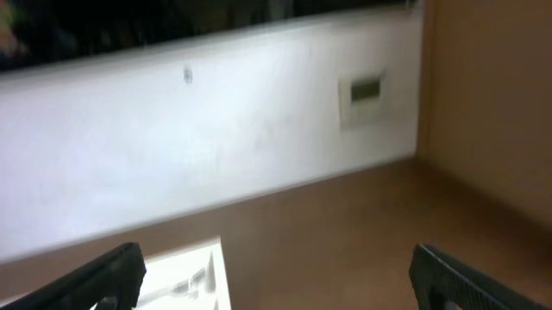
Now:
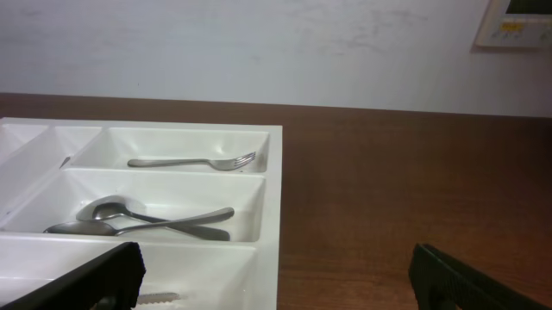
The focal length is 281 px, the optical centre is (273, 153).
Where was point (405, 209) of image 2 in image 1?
[324, 277]
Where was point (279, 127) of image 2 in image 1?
[218, 240]
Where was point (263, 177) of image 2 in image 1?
[215, 298]
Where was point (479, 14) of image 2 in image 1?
[334, 106]
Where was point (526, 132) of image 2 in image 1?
[395, 173]
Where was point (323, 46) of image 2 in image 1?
[234, 155]
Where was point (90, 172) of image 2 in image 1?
out of view
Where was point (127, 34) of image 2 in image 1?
[62, 191]
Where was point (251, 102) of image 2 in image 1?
[189, 211]
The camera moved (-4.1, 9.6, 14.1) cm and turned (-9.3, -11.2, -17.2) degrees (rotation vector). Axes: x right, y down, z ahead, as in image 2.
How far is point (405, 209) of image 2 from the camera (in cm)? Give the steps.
Same point in image 1: (324, 277)
Lens distortion: small
Corrected for the turn = (324, 277) rotated by (9.3, 11.2, 17.2) degrees = (345, 247)
Disparity in x = 345 - 405 = -60 px
Pixels from centre = 345 - 273 = 72 px
Depth = (focal length * move right - pixels from centre * move ahead) / disparity = (281 * (-4.1) - 72 * 14.1) / (-60) = (-1152.1 - 1015.2) / (-60) = -2167.3 / (-60) = 36.1 cm
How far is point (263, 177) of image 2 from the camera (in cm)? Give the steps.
Same point in image 1: (215, 298)
Lens distortion: small
Corrected for the turn = (215, 298) rotated by (9.3, 11.2, 17.2) degrees = (242, 228)
Disparity in y = 228 - 177 = 51 px
Pixels from centre = 228 - 153 = 75 px
Depth = (focal length * move down - pixels from centre * move ahead) / disparity = (281 * 9.6 - 75 * 14.1) / 51 = (2697.6 - 1057.5) / 51 = 1640.1 / 51 = 32.2 cm
